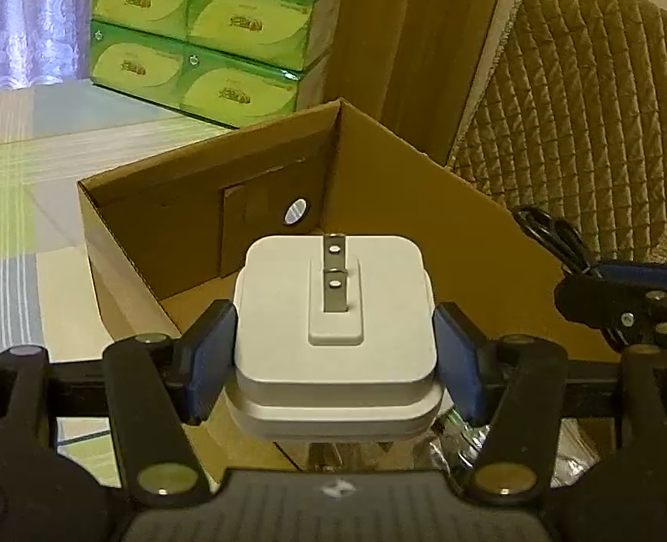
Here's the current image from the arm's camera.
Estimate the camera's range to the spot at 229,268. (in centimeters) 45.0 centimeters.
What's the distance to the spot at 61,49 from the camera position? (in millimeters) 1341 millimeters.
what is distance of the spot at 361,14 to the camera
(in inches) 30.4 inches.
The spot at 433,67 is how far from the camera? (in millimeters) 929 millimeters.
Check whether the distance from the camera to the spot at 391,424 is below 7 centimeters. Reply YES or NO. NO.
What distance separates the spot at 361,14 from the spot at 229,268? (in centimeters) 50.3 centimeters.
